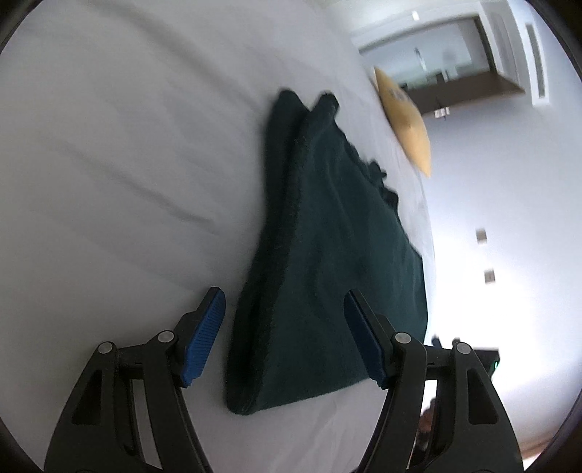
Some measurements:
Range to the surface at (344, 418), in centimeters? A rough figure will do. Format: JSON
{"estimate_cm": 17}

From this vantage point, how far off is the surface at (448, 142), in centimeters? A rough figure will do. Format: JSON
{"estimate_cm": 160}

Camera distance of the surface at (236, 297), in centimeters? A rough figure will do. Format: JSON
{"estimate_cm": 11}

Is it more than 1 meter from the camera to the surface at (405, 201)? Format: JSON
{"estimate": false}

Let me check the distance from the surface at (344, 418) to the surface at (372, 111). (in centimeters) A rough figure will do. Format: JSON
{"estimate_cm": 65}

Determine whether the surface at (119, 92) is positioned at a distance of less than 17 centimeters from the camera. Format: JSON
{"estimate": true}

